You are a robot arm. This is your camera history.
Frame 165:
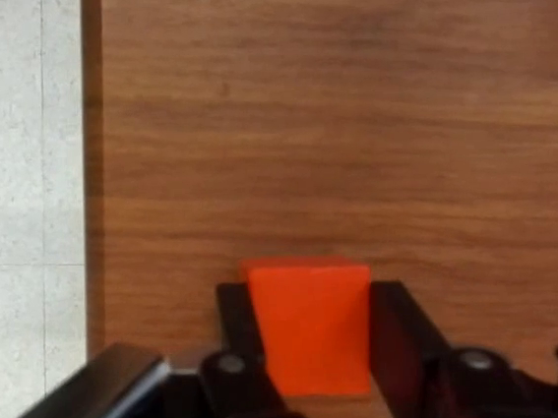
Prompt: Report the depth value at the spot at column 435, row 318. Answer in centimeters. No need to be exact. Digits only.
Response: 21

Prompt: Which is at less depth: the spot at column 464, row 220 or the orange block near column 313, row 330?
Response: orange block near column 313, row 330

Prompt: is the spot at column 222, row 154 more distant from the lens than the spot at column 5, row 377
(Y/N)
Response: N.

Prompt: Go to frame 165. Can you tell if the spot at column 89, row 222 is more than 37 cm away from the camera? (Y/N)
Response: N.

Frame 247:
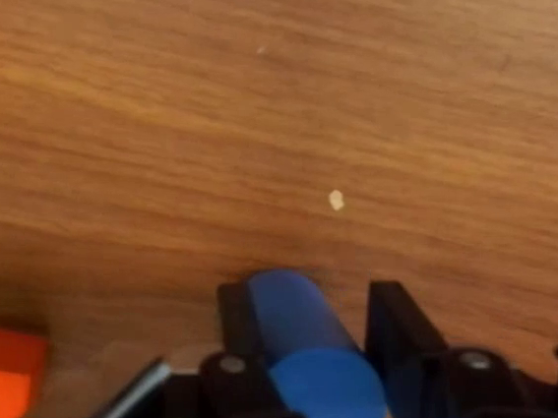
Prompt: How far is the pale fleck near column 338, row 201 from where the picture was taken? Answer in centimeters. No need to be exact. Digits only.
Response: 22

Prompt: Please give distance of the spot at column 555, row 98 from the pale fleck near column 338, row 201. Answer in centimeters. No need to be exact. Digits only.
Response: 7

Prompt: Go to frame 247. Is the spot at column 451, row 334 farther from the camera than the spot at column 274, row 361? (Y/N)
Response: Y.

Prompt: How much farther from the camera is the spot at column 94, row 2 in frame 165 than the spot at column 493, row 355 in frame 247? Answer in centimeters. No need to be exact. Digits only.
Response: 7

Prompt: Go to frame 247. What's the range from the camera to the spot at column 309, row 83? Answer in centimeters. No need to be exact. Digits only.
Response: 21

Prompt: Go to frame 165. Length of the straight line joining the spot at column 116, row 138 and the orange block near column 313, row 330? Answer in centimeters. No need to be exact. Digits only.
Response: 8

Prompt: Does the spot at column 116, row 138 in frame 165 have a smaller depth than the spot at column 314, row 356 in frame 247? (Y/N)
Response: N.

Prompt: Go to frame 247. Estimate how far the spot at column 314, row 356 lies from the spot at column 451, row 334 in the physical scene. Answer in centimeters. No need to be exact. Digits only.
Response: 9

